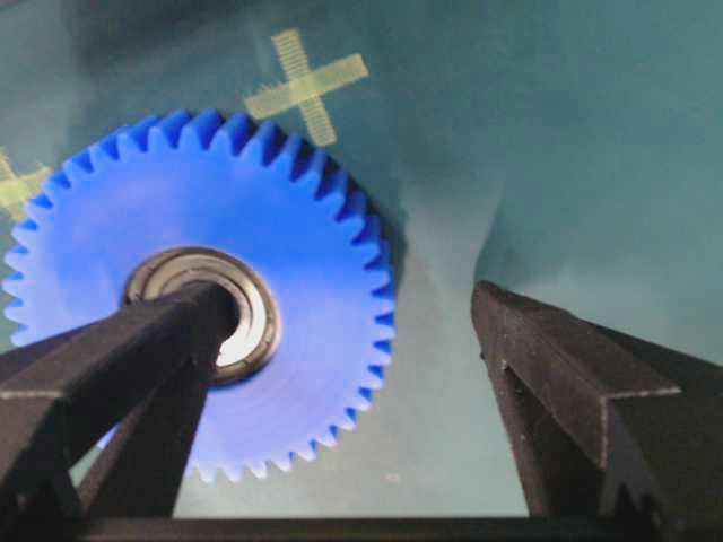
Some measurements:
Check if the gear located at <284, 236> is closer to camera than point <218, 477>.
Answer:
yep
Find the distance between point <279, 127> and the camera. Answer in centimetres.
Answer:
It's roughly 16.0 cm from the lens.
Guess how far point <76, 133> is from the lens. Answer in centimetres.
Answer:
16.2 cm or so.
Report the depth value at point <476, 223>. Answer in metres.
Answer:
Somewhere near 0.168 m.
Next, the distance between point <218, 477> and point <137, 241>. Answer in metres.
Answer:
I'd say 0.076 m.
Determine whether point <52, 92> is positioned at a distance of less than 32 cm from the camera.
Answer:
yep
